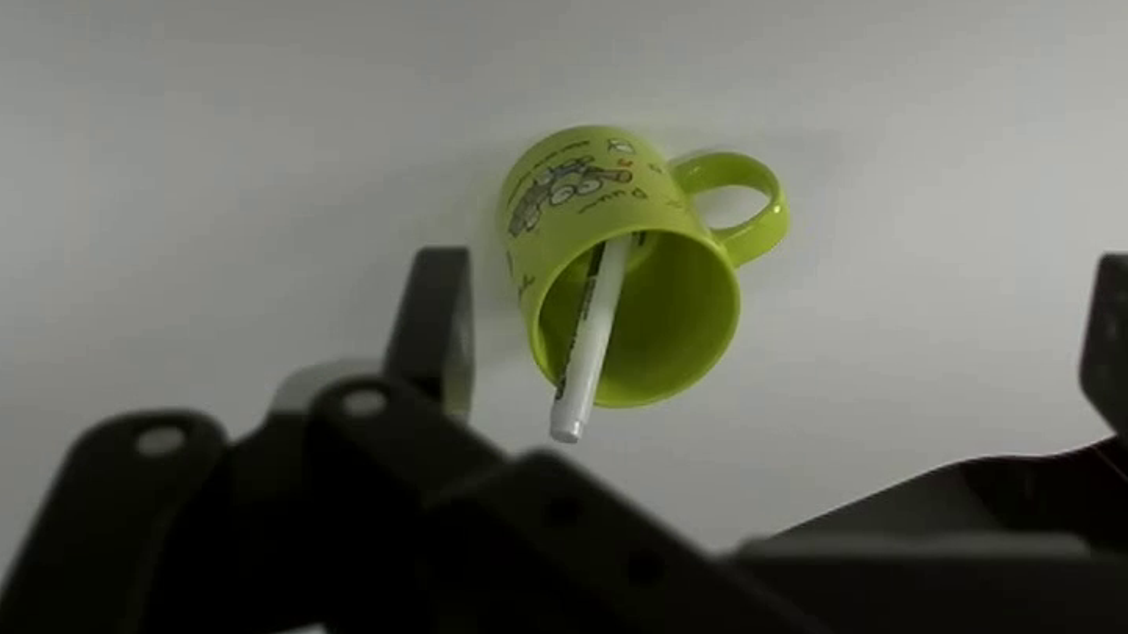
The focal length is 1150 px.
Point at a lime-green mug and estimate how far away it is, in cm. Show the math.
Pixel: (589, 188)
Opposite edges: (602, 406), (656, 153)
Span in the image = sqrt((656 - 602)**2 + (406 - 153)**2) = 259 px
Real span ~ 10.8 cm
Distance = focal length * real span / span in the image = 1150 * 10.8 / 259 = 48.0 cm
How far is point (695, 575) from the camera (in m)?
0.09
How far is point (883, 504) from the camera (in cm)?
65.7
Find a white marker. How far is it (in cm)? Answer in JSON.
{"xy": [609, 255], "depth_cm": 47.2}
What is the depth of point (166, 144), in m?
0.48
